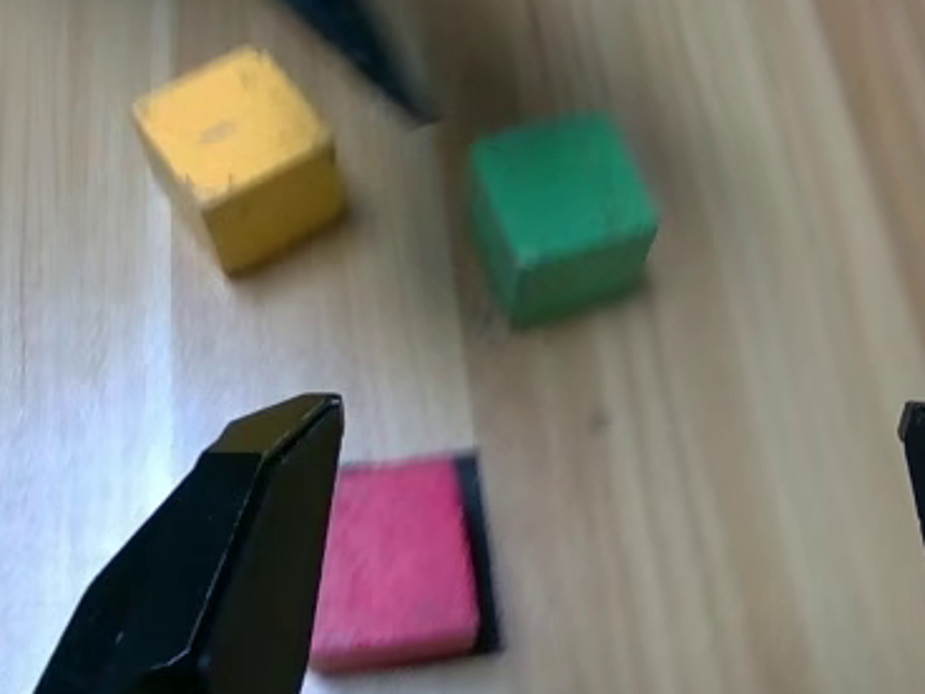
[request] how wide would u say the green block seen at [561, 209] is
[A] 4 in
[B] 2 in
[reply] B
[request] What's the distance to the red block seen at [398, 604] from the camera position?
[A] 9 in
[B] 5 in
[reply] A
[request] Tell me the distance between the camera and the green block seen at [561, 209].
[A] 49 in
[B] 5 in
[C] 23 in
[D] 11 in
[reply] D
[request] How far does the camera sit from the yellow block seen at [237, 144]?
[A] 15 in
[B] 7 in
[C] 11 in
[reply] C
